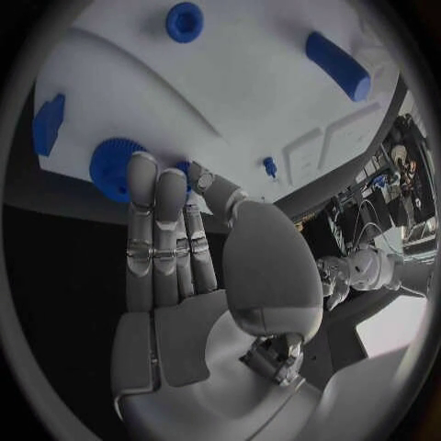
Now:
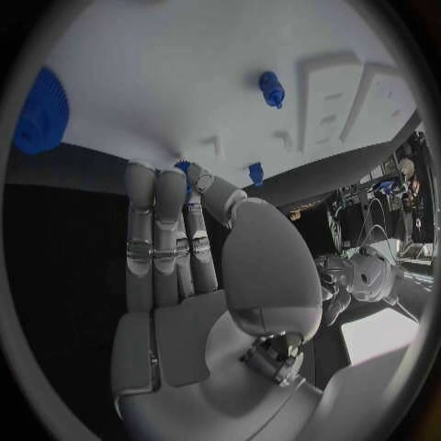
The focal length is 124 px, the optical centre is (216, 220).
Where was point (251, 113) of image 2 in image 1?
[258, 175]
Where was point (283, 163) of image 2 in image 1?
[279, 194]
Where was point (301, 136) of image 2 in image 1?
[290, 177]
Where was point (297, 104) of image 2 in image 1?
[284, 164]
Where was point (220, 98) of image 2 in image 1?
[242, 172]
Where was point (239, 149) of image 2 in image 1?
[250, 193]
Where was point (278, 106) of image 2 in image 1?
[273, 176]
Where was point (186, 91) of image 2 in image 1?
[225, 171]
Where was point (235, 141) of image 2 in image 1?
[248, 189]
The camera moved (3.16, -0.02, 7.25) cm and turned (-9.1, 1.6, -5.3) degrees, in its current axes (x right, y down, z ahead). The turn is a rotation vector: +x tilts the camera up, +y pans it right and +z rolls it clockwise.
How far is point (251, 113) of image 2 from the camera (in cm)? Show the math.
In image 1: (258, 175)
Lens distortion: too large to triangulate
Depth by eye ≈ 8.8 cm
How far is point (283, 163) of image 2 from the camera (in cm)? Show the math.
In image 1: (279, 194)
Lens distortion: too large to triangulate
Depth by eye ≈ 17.5 cm
